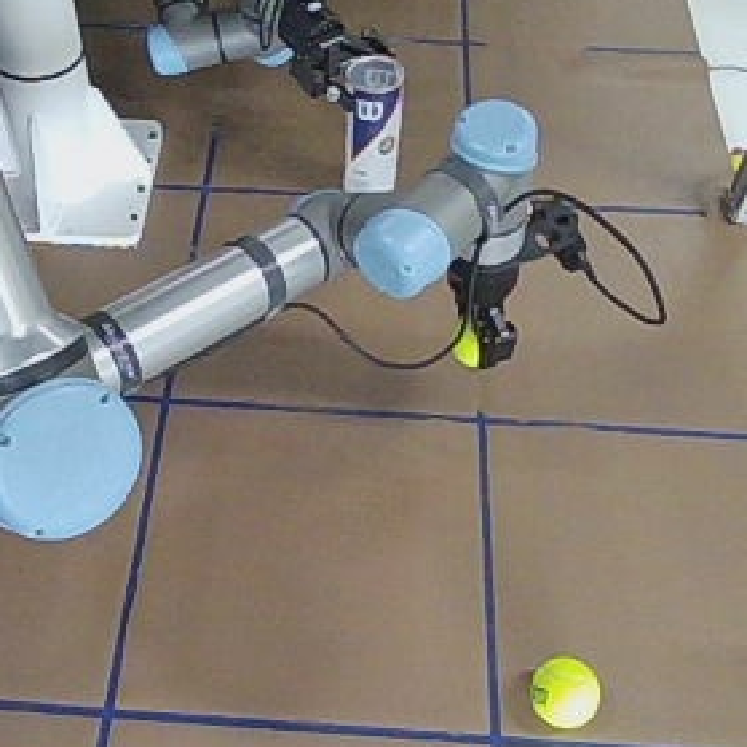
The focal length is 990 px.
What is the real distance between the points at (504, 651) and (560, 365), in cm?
41.7
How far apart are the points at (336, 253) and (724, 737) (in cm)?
62.9
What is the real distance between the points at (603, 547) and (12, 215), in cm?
77.6
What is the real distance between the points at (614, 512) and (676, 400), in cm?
20.0
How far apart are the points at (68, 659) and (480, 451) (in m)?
0.54
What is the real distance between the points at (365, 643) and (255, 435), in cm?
30.1
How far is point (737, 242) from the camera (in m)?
1.41
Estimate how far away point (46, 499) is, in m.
0.67
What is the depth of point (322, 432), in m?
1.23
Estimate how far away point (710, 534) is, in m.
1.15
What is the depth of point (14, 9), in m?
1.19
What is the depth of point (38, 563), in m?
1.12
